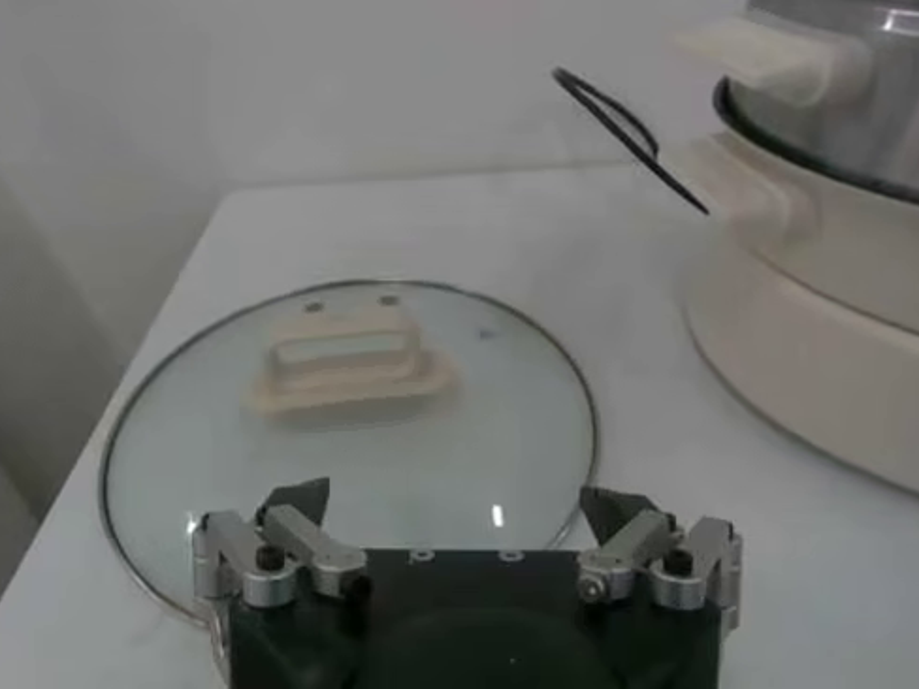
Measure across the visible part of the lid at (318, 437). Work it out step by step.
Real size: about 28.4 cm
Opposite edges: (101, 479), (586, 386)
Size in pixels = sqrt((586 - 101)^2 + (479 - 386)^2) = 494 px
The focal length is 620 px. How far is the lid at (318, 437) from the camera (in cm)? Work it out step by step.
Distance = focal length * real size / size in pixels = 620 * 28.4 / 494 = 35.6 cm
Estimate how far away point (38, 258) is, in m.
0.677
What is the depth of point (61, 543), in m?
0.317
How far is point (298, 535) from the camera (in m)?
0.164
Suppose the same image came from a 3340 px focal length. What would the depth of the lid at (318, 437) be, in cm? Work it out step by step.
Distance = focal length * real size / size in pixels = 3340 * 28.4 / 494 = 192.0 cm
